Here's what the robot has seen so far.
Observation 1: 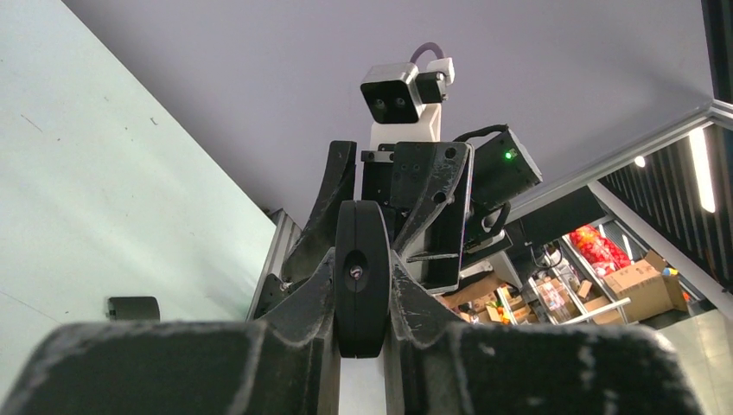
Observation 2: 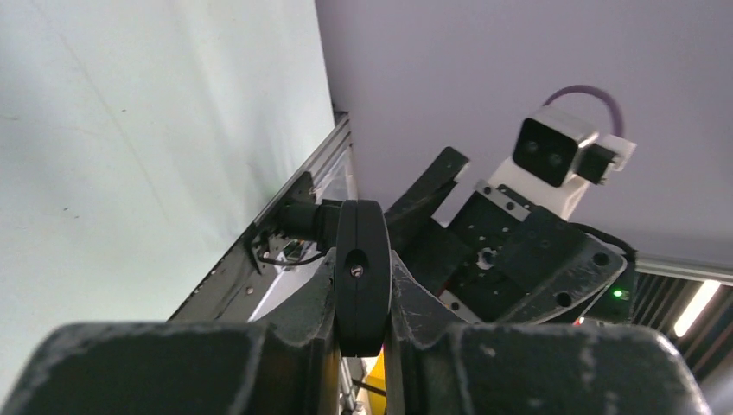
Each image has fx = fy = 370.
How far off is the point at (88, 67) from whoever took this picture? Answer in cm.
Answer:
The point at (88, 67) sits about 30.1 centimetres away.
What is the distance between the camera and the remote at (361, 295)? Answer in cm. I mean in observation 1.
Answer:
About 8.7 centimetres.
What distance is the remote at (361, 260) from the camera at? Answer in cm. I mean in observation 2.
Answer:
Its depth is about 9.6 centimetres.
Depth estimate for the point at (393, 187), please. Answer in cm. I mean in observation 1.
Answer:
28.4 centimetres, roughly.
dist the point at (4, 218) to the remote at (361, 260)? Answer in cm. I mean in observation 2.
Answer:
That's roughly 30.4 centimetres.
